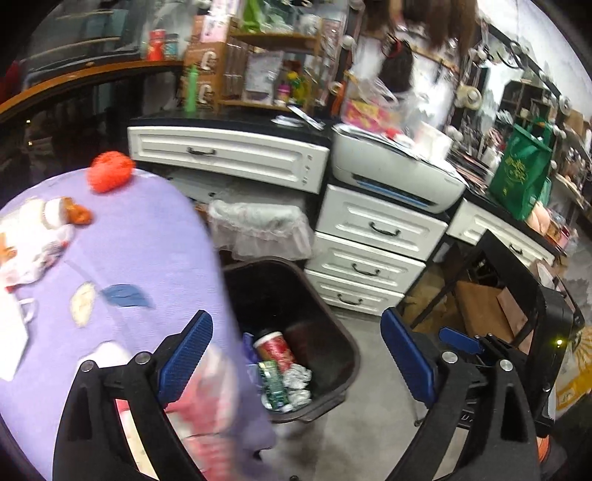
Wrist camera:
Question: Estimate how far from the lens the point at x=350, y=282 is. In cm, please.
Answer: about 87.2cm

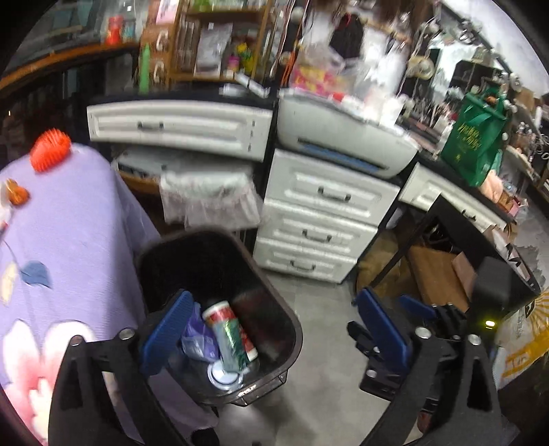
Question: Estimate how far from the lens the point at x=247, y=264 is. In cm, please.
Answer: about 36.6cm

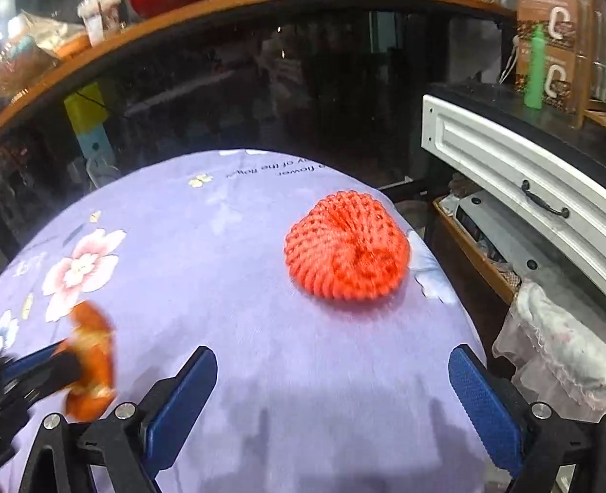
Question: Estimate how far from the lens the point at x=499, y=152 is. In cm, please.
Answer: about 46.8cm

